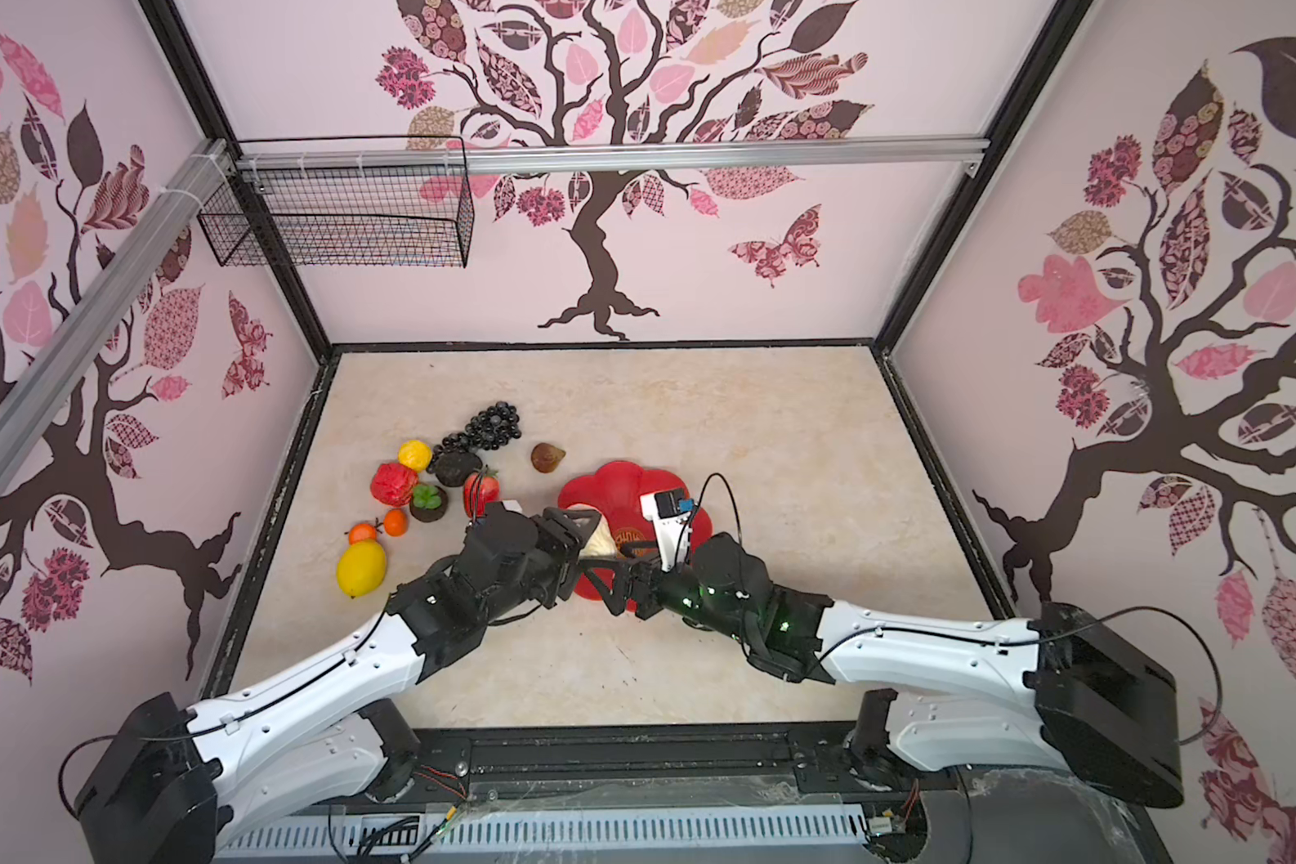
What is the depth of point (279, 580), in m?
0.923
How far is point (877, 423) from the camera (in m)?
1.114
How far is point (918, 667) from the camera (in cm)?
51.2
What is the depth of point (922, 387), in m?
1.175
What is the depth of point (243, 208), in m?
0.981
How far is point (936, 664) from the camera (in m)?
0.499
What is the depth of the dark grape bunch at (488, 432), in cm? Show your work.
Actual size ≈ 12.8 cm
Opposite edges: (457, 450), (519, 413)
Apparent size = √((519 − 457)² + (450 − 413)²) = 72 px
Focal length ≈ 590 px
Depth = focal length × actual size / apparent size = 590 × 12.8 / 72 = 104.9 cm
